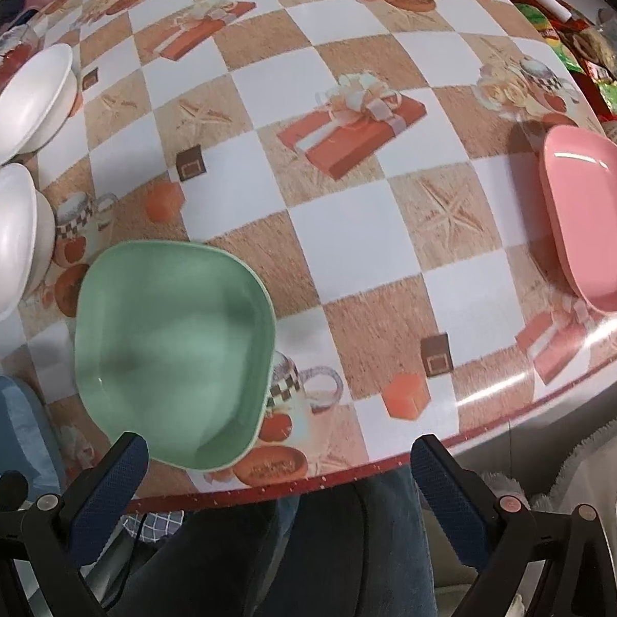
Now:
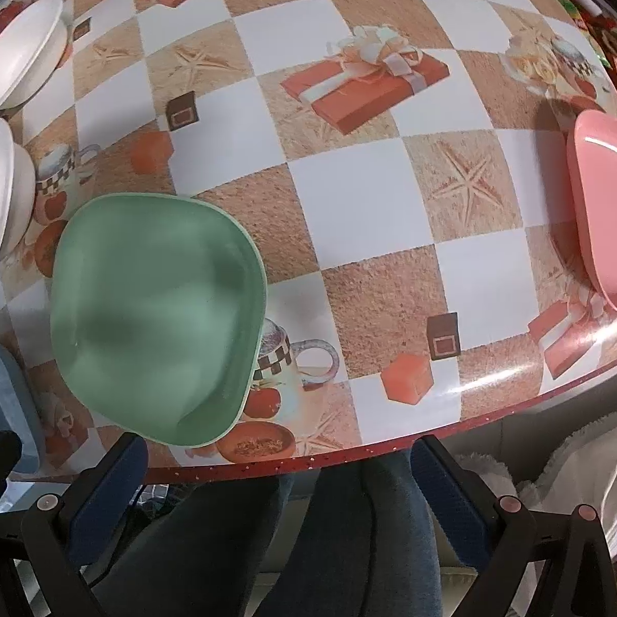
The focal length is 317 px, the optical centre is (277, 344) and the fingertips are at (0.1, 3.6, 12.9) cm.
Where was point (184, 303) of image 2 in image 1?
[200, 339]
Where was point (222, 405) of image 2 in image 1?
[238, 432]
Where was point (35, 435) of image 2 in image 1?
[57, 468]
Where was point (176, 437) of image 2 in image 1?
[194, 462]
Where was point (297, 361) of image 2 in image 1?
[305, 388]
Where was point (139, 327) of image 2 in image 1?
[158, 363]
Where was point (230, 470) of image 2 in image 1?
[247, 493]
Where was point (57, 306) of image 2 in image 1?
[80, 344]
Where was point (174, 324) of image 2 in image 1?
[191, 359]
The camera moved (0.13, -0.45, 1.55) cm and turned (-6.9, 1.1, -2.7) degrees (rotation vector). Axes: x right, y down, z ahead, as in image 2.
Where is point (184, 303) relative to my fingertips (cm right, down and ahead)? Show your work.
In image 1: (200, 339)
Lens distortion: too large to triangulate
Depth by eye ≈ 14.1 cm
Right of the camera ≈ -4.3 cm
Down from the camera ≈ -1.9 cm
Offset = (right, down, depth) - fingertips = (-4.3, -1.9, 14.1) - (0.1, 3.6, 12.9) = (-4.4, -5.5, 1.2) cm
Between the fingers? no
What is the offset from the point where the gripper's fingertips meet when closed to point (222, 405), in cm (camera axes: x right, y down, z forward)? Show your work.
In image 1: (238, 432)
Lens distortion: too large to triangulate
Depth by eye ≈ 14.6 cm
Right of the camera = (x - centre x) * depth / focal length = (222 - 277) * 14.6 / 317 = -2.5 cm
Down from the camera = (y - centre y) * depth / focal length = (405 - 344) * 14.6 / 317 = 2.8 cm
Offset = (right, down, depth) - fingertips = (-2.5, 2.8, 14.6) - (0.1, 3.6, 12.9) = (-2.6, -0.8, 1.7) cm
Between the fingers? no
